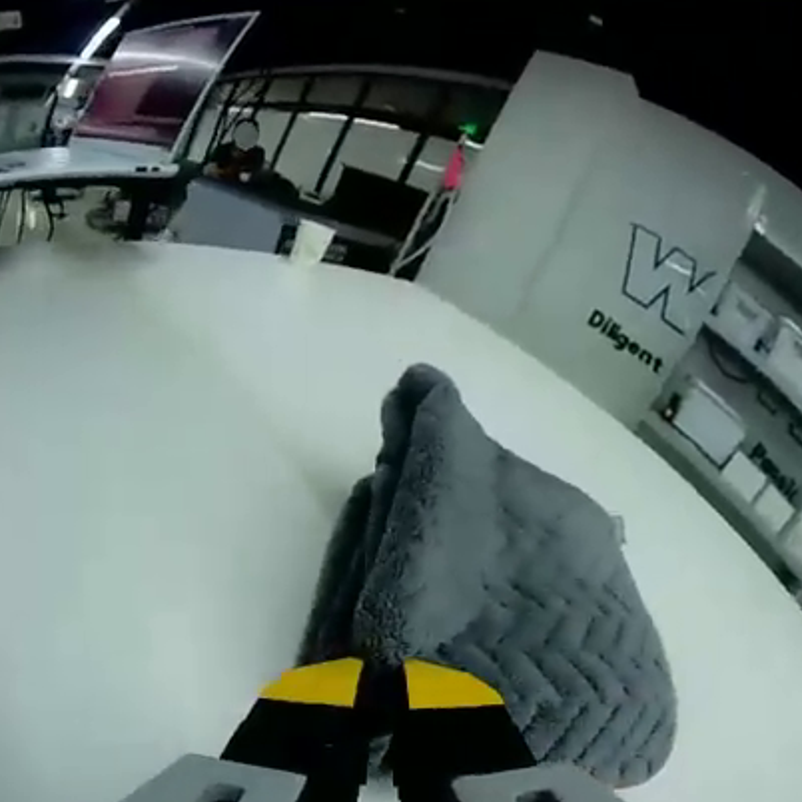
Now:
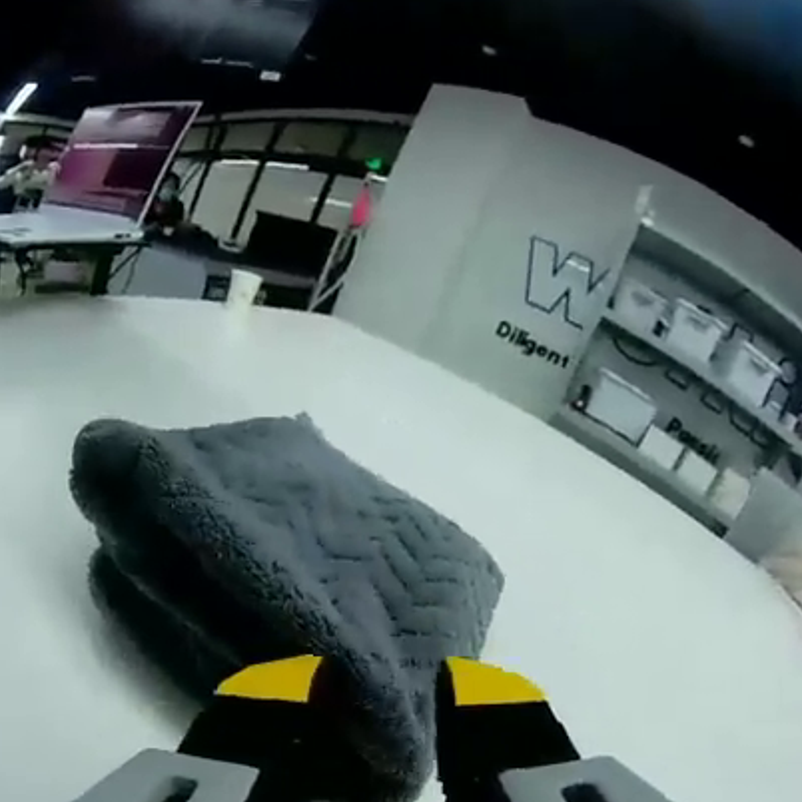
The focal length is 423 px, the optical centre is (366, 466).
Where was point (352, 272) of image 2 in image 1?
[440, 237]
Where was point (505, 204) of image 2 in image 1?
[608, 185]
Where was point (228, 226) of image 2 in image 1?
[312, 178]
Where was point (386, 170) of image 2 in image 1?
[481, 136]
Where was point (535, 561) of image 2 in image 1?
hidden
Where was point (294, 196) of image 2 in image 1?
[383, 154]
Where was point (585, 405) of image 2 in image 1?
[673, 416]
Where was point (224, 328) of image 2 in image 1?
[278, 288]
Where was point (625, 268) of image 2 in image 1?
[732, 274]
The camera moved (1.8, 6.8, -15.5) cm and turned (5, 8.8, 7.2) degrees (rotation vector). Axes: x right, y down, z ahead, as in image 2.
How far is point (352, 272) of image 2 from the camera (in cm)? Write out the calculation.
In image 1: (440, 237)
Lens distortion: too large to triangulate
Depth ≈ 273.5 cm
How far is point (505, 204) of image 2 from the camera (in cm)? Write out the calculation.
In image 1: (608, 185)
Lens distortion: too large to triangulate
Depth ≈ 229.8 cm
